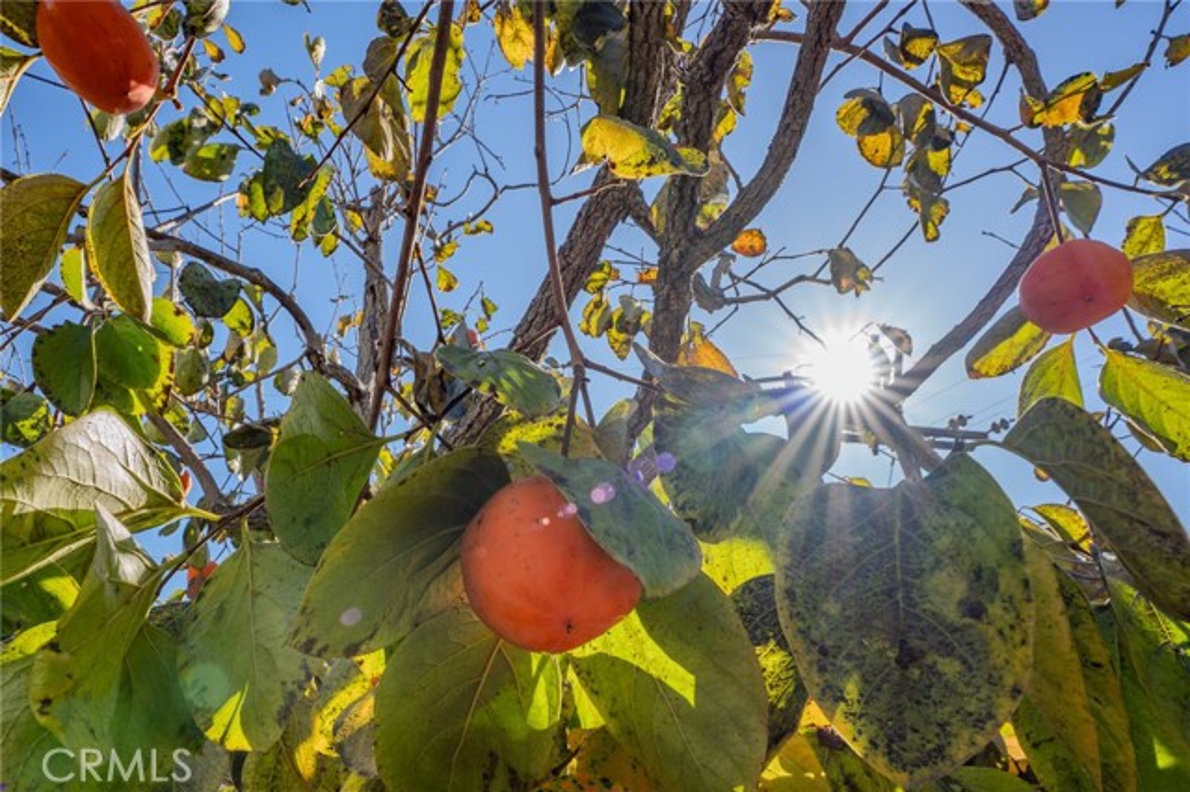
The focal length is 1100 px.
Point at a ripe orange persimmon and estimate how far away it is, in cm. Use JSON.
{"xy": [542, 571], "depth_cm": 46.9}
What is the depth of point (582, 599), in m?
0.473
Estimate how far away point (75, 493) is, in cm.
58.8
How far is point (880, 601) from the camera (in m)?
0.436
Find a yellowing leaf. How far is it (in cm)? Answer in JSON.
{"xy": [636, 149], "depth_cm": 64.4}
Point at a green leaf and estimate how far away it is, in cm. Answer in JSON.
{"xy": [908, 614], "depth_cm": 43.1}
